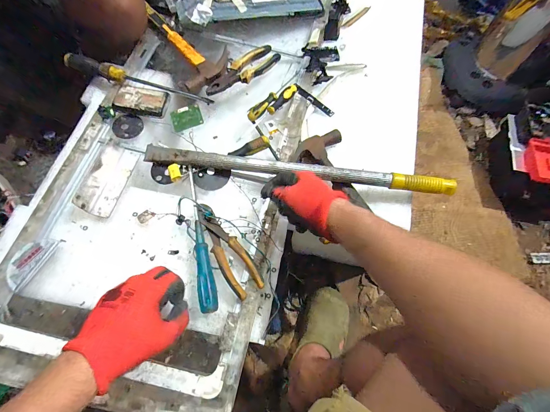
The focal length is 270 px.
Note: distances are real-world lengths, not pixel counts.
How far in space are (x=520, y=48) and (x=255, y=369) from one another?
1278 mm

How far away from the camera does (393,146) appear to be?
0.542 m

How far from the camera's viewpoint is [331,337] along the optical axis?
0.626 meters

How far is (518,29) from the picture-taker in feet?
2.929

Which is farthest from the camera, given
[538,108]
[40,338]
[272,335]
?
[538,108]

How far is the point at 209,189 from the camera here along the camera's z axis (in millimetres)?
488

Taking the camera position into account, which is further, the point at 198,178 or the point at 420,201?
the point at 420,201

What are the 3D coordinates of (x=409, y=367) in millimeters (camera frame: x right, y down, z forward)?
(143, 172, 289)

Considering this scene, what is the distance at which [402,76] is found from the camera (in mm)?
602

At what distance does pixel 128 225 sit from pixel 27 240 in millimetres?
155

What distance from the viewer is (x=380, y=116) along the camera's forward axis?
57.3 centimetres

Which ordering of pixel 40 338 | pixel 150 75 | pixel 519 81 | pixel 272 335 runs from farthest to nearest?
pixel 519 81, pixel 272 335, pixel 150 75, pixel 40 338

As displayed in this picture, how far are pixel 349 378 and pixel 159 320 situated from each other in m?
0.275

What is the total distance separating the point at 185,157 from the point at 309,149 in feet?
0.749

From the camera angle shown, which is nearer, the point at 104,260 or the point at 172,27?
the point at 104,260

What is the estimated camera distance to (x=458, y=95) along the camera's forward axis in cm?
101.9

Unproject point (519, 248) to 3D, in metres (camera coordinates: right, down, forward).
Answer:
(0.738, 0.128, 0.818)

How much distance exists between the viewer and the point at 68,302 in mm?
407

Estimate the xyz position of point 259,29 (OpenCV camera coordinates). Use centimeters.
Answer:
(-3.9, -43.1, 66.1)

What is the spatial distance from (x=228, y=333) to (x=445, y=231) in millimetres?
696

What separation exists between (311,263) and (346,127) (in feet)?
1.187

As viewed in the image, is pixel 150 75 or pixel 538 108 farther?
pixel 538 108

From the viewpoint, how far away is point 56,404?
247 millimetres
